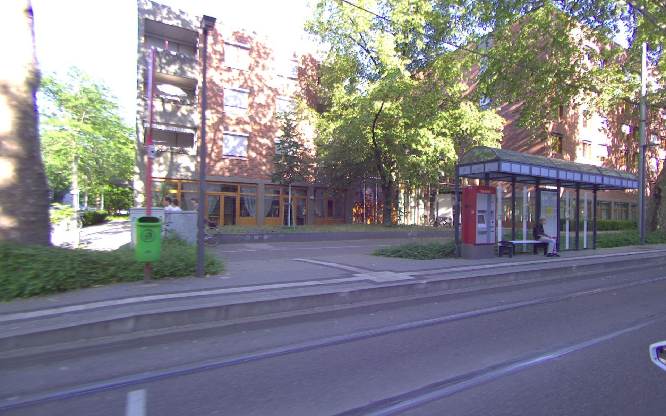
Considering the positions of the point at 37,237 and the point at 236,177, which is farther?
the point at 236,177

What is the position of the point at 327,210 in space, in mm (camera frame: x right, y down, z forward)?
(-666, 11, 27500)

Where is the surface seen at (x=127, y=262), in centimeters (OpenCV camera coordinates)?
(-374, 90, 615)

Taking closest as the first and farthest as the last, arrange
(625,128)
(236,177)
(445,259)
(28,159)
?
(28,159) < (445,259) < (236,177) < (625,128)

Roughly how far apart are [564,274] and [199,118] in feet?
28.3

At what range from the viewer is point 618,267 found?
938 centimetres

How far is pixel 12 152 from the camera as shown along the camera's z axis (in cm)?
527

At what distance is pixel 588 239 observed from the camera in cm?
1632

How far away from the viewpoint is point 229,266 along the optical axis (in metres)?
7.28

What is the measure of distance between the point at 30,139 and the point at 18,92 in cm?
72

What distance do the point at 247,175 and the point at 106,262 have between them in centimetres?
1842

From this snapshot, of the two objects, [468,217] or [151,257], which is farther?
[468,217]

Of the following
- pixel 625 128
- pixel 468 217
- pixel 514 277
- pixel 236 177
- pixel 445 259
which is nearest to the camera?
pixel 514 277

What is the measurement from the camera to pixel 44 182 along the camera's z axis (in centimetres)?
575

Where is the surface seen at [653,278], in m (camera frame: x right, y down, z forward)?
(7.70, 1.58, 8.27)

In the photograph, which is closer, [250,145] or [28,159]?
[28,159]

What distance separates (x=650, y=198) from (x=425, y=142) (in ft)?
39.9

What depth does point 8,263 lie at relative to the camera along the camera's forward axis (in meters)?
4.94

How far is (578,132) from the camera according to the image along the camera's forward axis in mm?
35851

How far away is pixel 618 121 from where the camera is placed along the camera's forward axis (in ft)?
132

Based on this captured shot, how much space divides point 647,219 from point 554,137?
58.3 feet

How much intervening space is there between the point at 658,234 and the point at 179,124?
27.6m

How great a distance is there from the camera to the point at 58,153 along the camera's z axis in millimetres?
31460
